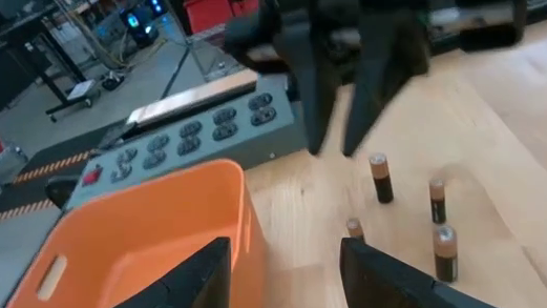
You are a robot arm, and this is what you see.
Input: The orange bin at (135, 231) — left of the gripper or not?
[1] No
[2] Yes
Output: [2]
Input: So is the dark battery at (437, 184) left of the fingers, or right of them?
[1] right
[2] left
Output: [1]
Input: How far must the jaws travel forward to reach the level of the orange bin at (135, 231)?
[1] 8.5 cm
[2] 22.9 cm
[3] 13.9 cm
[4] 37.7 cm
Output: [2]
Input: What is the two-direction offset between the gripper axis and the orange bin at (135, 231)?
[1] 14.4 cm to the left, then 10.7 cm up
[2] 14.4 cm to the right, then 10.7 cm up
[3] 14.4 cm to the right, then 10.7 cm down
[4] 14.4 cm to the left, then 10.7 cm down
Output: [4]
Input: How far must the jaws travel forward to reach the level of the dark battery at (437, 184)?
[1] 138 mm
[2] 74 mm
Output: [1]
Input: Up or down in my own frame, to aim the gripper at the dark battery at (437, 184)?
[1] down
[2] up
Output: [1]
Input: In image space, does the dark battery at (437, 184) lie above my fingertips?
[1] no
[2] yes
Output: [2]
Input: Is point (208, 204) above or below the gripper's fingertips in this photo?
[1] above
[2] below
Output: [1]
